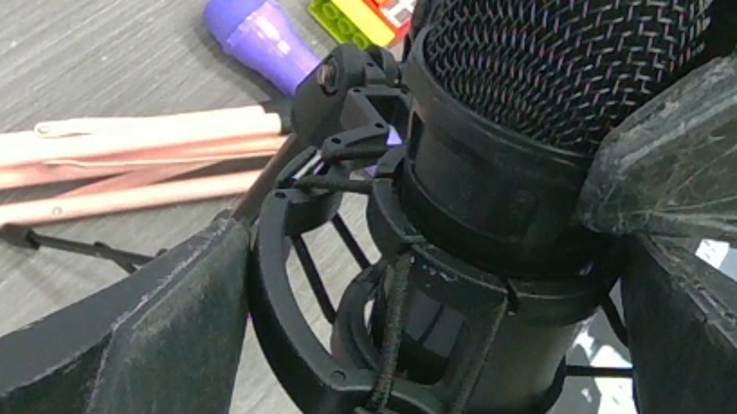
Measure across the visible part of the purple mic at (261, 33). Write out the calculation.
Real size ≈ 4.5 cm
Opposite edges: (239, 60), (282, 9)
Size in pixels = √((282 − 239)² + (60 − 9)²) = 67 px
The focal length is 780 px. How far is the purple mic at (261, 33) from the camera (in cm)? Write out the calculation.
Distance = focal length × real size ÷ size in pixels = 780 × 4.5 ÷ 67 = 52.4 cm
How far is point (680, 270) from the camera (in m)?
0.111
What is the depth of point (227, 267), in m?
0.129
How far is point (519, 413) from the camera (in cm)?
13.9
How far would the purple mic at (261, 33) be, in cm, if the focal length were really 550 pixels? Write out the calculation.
Distance = focal length × real size ÷ size in pixels = 550 × 4.5 ÷ 67 = 36.9 cm
